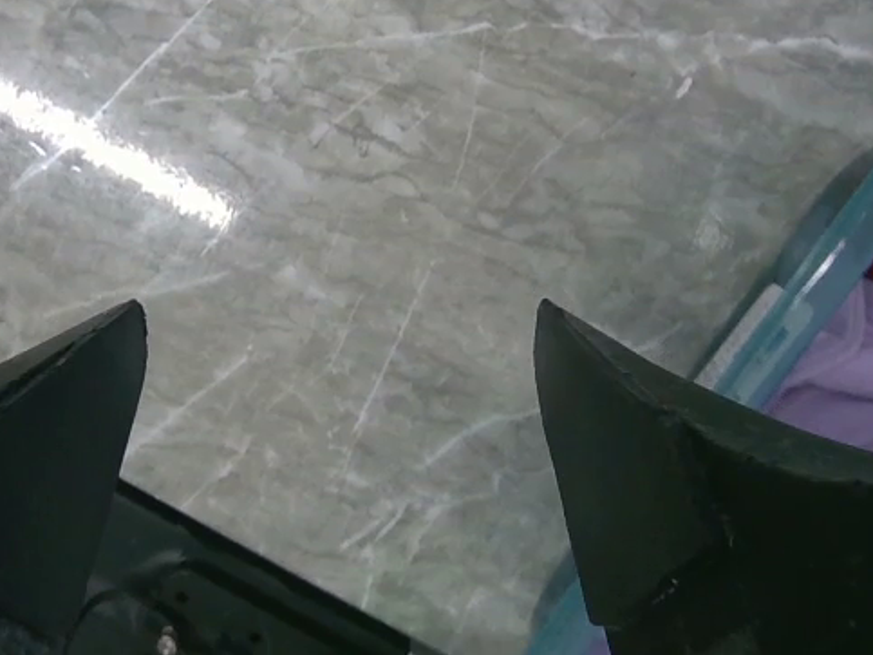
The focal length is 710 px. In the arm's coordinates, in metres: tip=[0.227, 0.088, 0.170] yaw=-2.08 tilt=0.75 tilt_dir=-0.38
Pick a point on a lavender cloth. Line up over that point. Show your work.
Lavender cloth: at (855, 389)
Where the gripper would land: (398, 226)
Error right in the picture ≈ 0.162 m
Error up in the picture ≈ -0.048 m
Picture right, in the arm's axes = (cos(yaw), sin(yaw)) = (cos(-2.08), sin(-2.08)) = (-0.487, -0.873)
Picture up, in the arm's axes = (-sin(yaw), cos(yaw)) = (0.873, -0.487)
Move = error right × picture right + error up × picture up = 0.162 × (-0.487, -0.873) + (-0.048) × (0.873, -0.487) = (-0.121, -0.118) m
Target = tip + move = (0.227, 0.088) + (-0.121, -0.118) = (0.106, -0.030) m
Distance to move = √((-0.121)² + (-0.118)²) = 0.169 m
Lined up before moving (within 0.02 m)? 0.169 ≥ 0.02, so no
